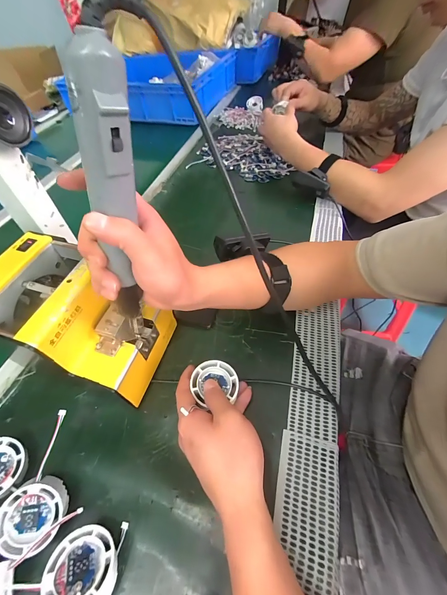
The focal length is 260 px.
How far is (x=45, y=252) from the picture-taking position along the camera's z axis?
294 mm

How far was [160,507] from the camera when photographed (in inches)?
10.32

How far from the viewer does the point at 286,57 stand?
1031mm

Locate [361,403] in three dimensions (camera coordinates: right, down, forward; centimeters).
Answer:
(23.9, 18.2, 47.5)

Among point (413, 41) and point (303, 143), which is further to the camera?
point (413, 41)

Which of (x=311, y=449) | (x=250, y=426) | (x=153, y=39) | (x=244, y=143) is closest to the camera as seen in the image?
(x=250, y=426)

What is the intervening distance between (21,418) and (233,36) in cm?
156.5

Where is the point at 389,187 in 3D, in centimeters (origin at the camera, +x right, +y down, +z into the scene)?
(29.5, -19.8, 46.3)

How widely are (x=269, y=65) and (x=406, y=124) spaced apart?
0.614 m

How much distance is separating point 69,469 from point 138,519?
0.296 feet

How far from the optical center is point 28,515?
24.4cm

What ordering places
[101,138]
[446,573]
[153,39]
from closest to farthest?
[101,138], [446,573], [153,39]

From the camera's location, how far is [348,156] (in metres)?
1.041

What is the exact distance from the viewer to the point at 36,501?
0.247 metres

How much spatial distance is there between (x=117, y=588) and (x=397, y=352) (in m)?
0.542

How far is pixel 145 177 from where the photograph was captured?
43.49 inches

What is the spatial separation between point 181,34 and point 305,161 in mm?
913

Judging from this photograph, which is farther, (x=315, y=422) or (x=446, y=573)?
(x=446, y=573)

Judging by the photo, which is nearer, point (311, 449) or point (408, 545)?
point (311, 449)

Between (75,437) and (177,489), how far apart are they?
0.430 feet

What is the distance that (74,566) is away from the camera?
0.223 metres

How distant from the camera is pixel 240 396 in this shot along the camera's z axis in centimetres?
30.9

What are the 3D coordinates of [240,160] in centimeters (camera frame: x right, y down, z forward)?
(4.2, -35.9, 65.0)
